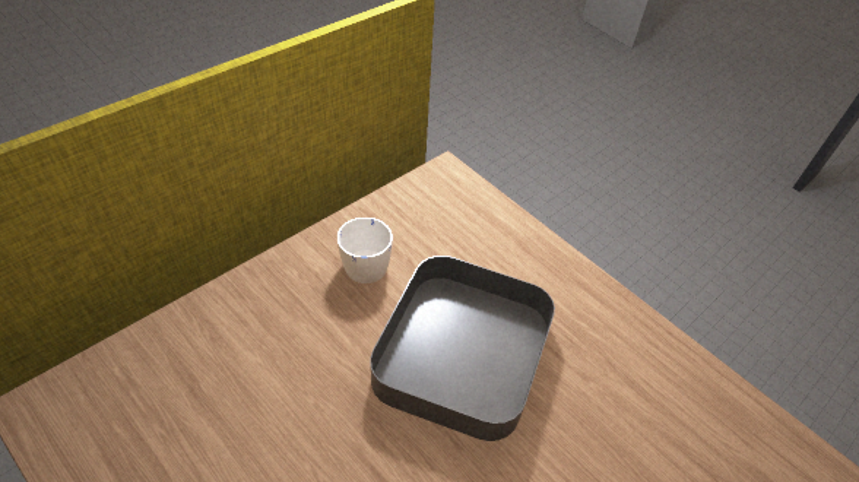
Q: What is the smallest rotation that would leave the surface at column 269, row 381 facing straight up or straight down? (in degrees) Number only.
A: 0
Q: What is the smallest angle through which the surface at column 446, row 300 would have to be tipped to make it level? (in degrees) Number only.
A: 0
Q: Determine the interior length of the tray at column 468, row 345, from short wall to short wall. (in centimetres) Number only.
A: 29.4
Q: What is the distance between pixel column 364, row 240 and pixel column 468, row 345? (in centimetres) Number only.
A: 30.0
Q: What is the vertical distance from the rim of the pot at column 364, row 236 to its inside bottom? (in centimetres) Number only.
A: 8.2
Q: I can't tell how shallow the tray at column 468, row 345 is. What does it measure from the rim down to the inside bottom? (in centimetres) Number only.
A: 6.6
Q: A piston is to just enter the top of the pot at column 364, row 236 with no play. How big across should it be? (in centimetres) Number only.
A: 9.5
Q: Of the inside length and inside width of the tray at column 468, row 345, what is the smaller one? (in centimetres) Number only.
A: 26.3
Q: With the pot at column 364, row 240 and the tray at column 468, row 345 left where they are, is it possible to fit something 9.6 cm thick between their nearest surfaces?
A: no
